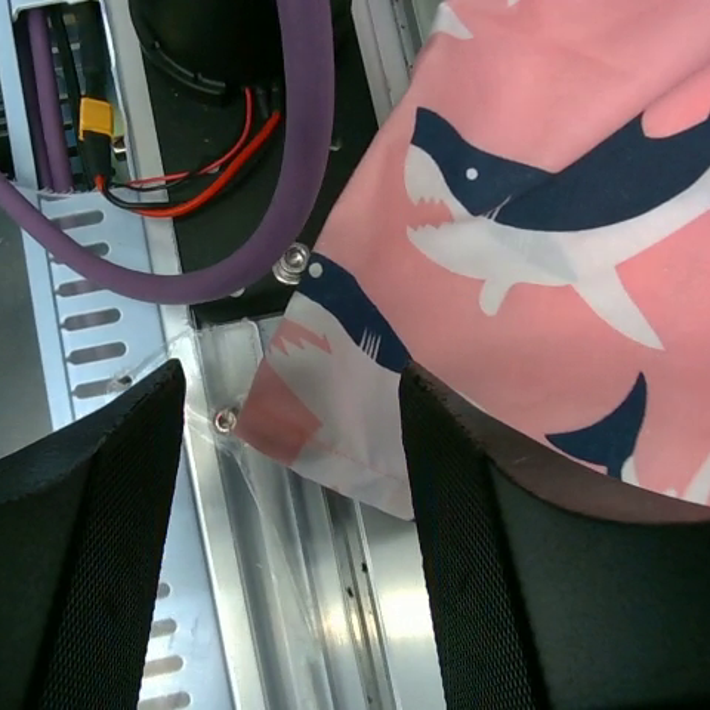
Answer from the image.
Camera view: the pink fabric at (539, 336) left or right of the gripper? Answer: right
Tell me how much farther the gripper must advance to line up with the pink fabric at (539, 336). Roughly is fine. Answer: 4 cm
